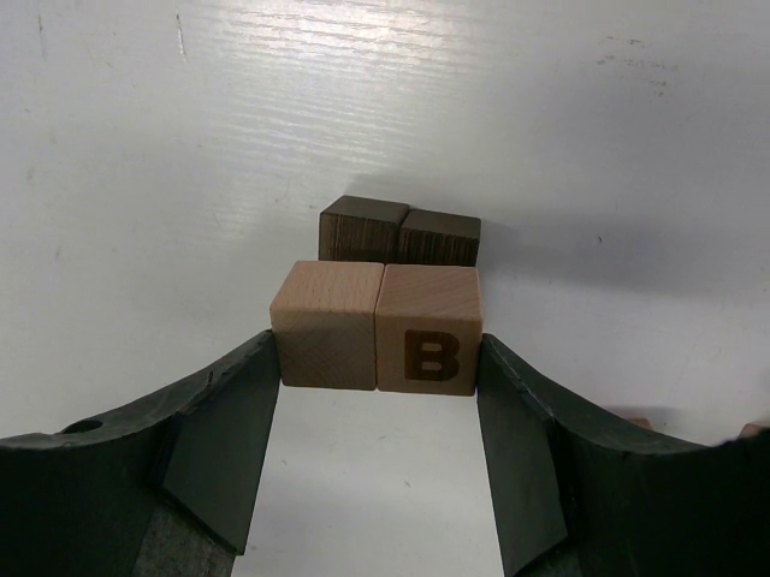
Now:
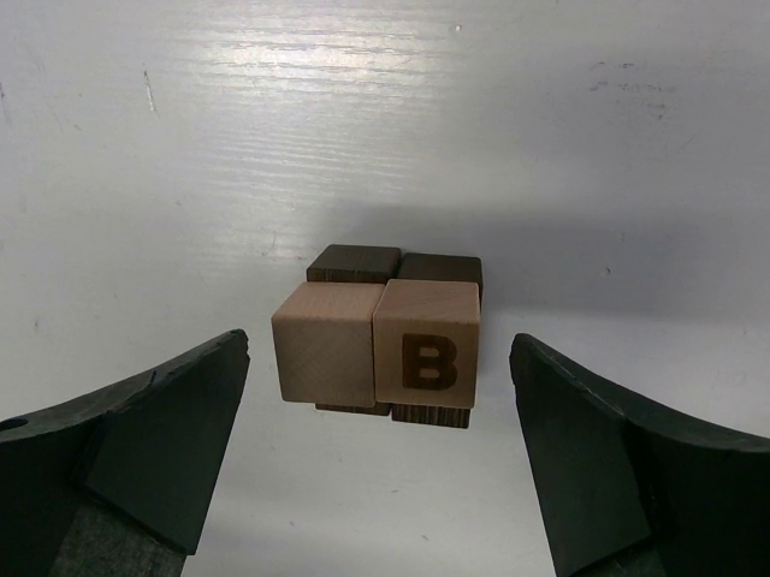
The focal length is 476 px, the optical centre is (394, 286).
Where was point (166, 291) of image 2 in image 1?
[182, 230]
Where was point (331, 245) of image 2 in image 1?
[343, 196]
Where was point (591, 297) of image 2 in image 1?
[582, 264]
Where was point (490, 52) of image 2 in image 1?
[505, 19]
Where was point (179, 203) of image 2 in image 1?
[201, 146]
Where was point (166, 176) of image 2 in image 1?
[190, 118]
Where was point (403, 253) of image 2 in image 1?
[411, 208]
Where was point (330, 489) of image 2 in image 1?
[322, 431]
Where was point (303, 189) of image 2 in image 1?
[319, 140]
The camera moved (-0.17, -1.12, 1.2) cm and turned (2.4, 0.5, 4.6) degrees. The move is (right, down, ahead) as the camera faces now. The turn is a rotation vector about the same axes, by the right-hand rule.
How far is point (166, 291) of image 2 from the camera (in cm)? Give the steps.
In image 1: (182, 230)
Lens distortion: small
Corrected for the turn = (182, 230) rotated by (-2.4, -0.5, -4.6) degrees = (175, 267)
Shift in y = 267 - 291 = -24 px
Pixels from centre = 267 - 286 = -19 px
Depth = (focal length · move down - pixels from centre · move ahead) / shift = (476 · (-1.12) - (-19) · 1.2) / (-24) = (-533.12 - (-22.8)) / (-24) = -510.32 / (-24) = 21.3 cm
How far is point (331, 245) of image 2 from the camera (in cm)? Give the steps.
In image 1: (343, 196)
Lens distortion: small
Corrected for the turn = (343, 196) rotated by (-2.4, -0.5, -4.6) degrees = (333, 221)
Shift in y = 221 - 245 = -24 px
Pixels from centre = 221 - 286 = -65 px
Depth = (focal length · move down - pixels from centre · move ahead) / shift = (476 · (-1.12) - (-65) · 1.2) / (-24) = (-533.12 - (-78)) / (-24) = -455.12 / (-24) = 19.0 cm
